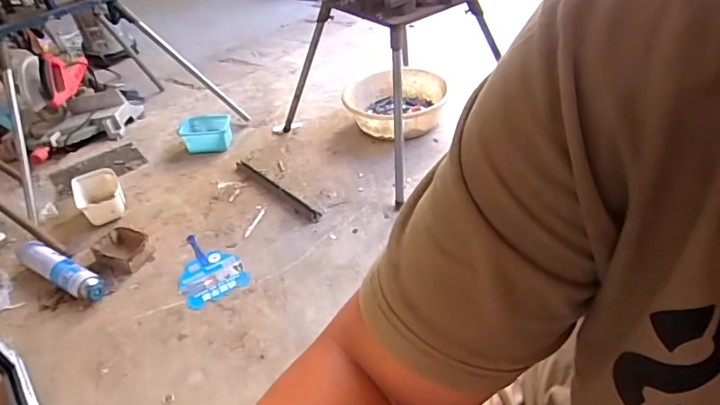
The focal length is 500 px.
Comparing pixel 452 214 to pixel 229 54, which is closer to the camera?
pixel 452 214

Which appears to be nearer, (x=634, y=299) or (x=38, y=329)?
(x=634, y=299)

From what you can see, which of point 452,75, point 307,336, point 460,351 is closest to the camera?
point 460,351

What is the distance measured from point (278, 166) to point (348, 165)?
24.1 centimetres

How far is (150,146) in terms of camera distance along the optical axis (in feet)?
5.97

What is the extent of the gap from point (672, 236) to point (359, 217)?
1230mm

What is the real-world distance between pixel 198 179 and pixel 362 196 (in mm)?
560

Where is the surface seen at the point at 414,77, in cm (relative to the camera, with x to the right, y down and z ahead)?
(20.4, -47.1, 188.4)

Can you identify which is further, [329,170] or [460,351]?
[329,170]

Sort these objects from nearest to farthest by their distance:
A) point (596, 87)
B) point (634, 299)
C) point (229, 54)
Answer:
point (596, 87) → point (634, 299) → point (229, 54)

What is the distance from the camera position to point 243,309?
1200 millimetres

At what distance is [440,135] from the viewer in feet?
5.68

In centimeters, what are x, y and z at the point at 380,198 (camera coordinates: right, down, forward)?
(6.0, -1.2, 148.2)

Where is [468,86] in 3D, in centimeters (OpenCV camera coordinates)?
(36.7, -39.2, 168.6)

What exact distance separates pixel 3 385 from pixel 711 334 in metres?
1.25

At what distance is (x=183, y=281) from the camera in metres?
1.28

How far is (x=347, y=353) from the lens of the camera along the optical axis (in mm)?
282

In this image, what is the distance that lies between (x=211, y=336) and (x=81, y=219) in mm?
685

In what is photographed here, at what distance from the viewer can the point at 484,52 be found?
5.272ft

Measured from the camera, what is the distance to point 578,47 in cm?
20.6

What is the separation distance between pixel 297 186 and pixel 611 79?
4.551 feet

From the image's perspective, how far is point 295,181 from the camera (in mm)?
1585

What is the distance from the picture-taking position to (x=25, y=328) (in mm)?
1200
